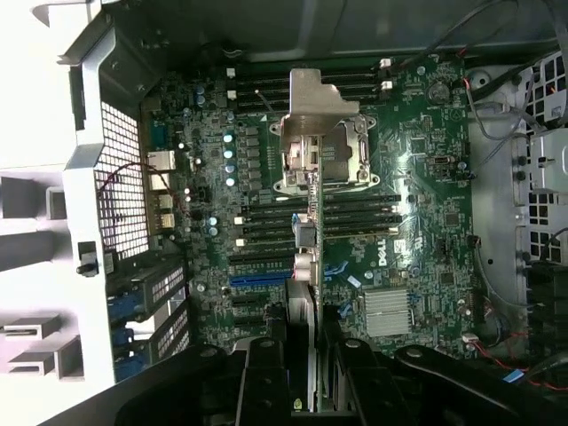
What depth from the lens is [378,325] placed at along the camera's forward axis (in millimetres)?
341

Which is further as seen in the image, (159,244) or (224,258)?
(224,258)

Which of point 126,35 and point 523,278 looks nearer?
point 126,35

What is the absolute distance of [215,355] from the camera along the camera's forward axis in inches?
3.92

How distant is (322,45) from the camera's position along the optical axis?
0.31 meters

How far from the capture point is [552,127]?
287 millimetres

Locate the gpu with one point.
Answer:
(306, 265)

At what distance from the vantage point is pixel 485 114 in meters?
0.35

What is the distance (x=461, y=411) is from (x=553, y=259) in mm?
320

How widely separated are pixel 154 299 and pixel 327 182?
0.18m

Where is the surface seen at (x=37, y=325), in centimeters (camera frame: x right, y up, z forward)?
(-23.4, -10.3, 33.0)

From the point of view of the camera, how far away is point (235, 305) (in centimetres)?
33.7

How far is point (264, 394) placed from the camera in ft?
0.26

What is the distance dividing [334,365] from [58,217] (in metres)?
0.31

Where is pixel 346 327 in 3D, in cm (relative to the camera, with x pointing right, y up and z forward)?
(6.3, -10.9, 34.5)

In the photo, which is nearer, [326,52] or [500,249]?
[326,52]

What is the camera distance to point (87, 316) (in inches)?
7.52

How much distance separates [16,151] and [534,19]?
492 millimetres
